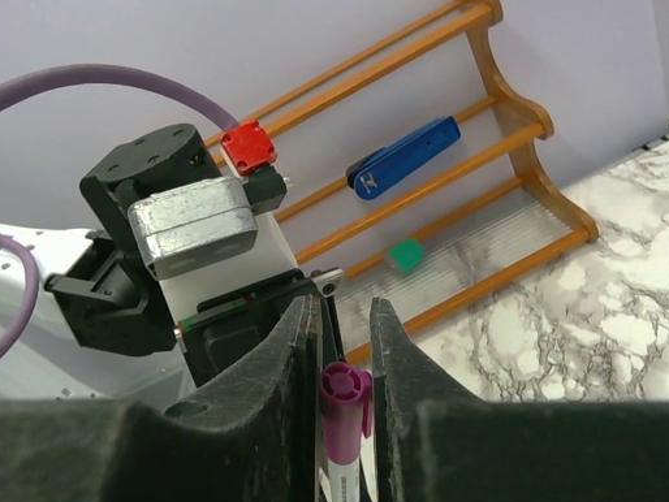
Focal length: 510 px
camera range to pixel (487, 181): 29.2 inches
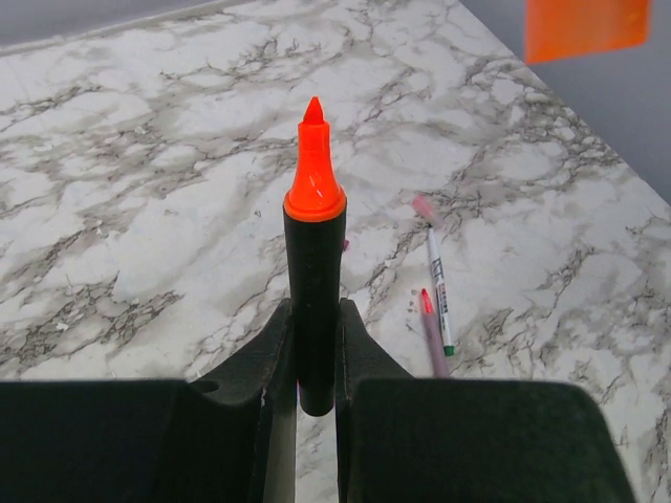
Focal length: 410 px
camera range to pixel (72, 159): 15.1 inches
